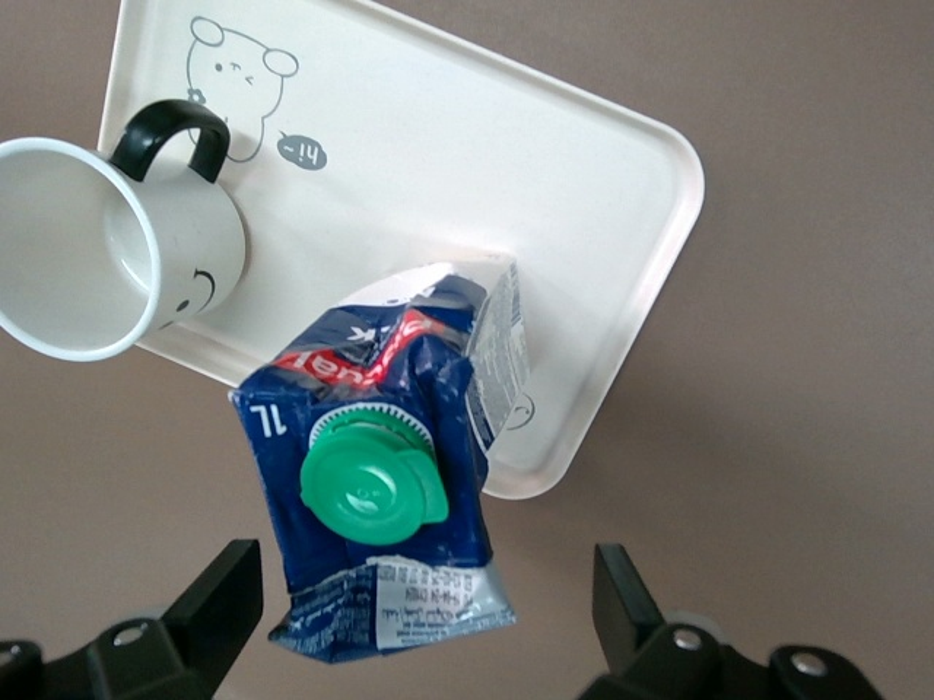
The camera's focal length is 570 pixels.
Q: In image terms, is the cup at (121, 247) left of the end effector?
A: Yes
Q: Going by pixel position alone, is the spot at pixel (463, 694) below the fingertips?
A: Yes
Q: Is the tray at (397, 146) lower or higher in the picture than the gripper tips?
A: Higher
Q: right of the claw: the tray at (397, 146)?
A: No
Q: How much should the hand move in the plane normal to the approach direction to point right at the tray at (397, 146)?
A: Left by 0.026 metres and up by 0.151 metres
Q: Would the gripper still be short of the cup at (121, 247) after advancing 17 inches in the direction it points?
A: No
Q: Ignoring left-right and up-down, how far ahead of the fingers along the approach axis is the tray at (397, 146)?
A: 0.151 metres
